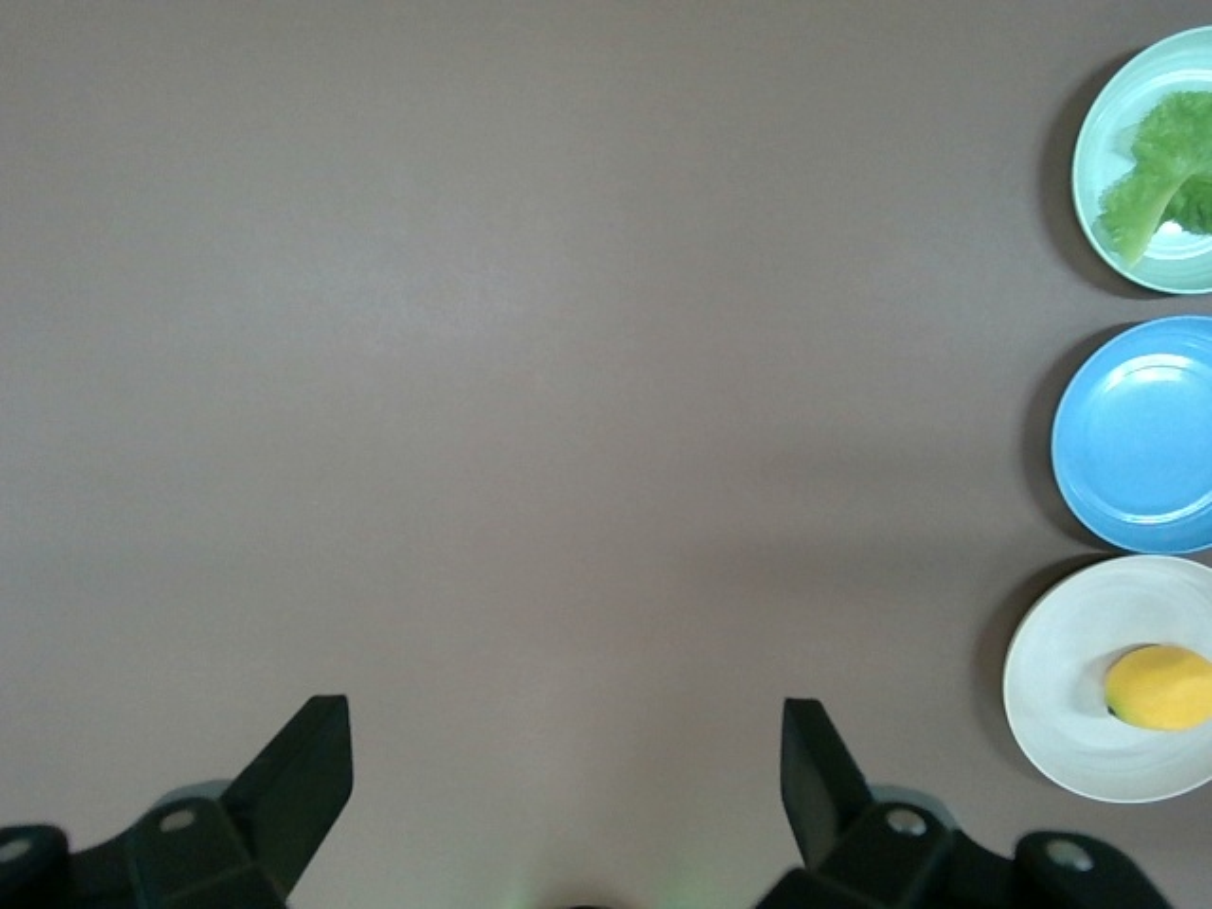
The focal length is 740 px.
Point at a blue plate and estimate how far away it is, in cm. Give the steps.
Position in the image: (1133, 415)
Edges: (1132, 328), (1132, 550)
Span in the image = 550 - 328 = 222 px
Actual span: about 18.6 cm
Distance = focal length * actual span / span in the image = 740 * 18.6 / 222 = 62.0 cm
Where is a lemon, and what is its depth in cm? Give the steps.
Position in the image: (1159, 686)
Edges: (1158, 644), (1158, 730)
Span in the image = 730 - 644 = 86 px
Actual span: about 7.0 cm
Distance = focal length * actual span / span in the image = 740 * 7.0 / 86 = 60.2 cm
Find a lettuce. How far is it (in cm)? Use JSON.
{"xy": [1167, 188], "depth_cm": 57.6}
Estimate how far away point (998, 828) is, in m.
0.677
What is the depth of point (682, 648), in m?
0.664
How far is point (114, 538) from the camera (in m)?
0.669
